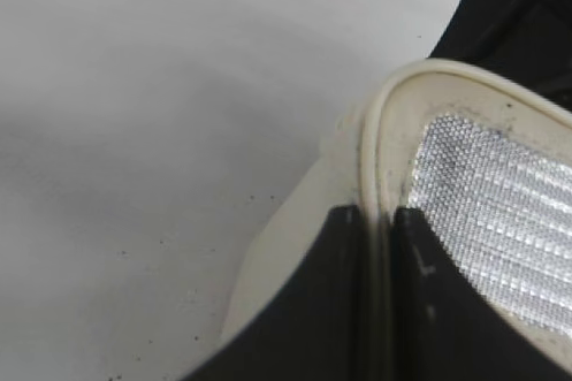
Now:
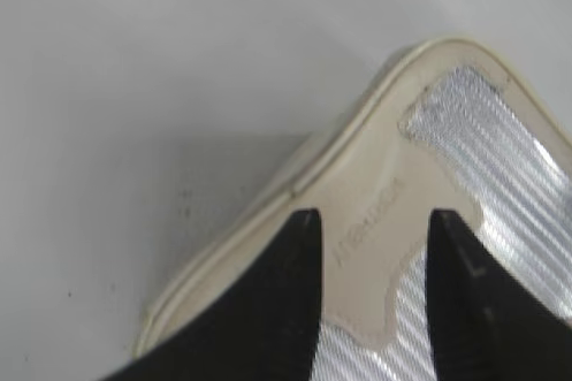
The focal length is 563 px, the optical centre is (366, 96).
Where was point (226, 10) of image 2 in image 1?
[68, 120]
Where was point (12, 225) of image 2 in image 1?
out of view
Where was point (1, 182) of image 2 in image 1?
out of view
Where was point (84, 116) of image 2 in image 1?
out of view
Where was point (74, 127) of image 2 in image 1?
out of view
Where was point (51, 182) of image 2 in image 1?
out of view
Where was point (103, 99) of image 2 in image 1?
out of view
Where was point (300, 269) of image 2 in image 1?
on the gripper
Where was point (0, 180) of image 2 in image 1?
out of view
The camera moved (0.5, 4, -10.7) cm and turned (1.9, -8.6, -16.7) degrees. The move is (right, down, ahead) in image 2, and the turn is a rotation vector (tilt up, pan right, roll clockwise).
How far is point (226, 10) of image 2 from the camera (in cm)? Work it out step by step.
In image 1: (68, 120)
Lens distortion: small
With the camera's turn undone = (68, 120) rotated by (-1.9, 8.6, 16.7) degrees = (171, 67)
Parallax in y = 67 - 10 = 57 px
Pixels from centre = 67 - 96 = -29 px
Depth = (focal length * move down - pixels from centre * move ahead) / parallax = (563 * 4 - (-29) * (-10.7)) / 57 = (2252 - 310.3) / 57 = 1941.7 / 57 = 34.1 cm
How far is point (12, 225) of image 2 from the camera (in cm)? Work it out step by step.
In image 1: out of view, so can't triangulate
Depth ~ 28.4 cm
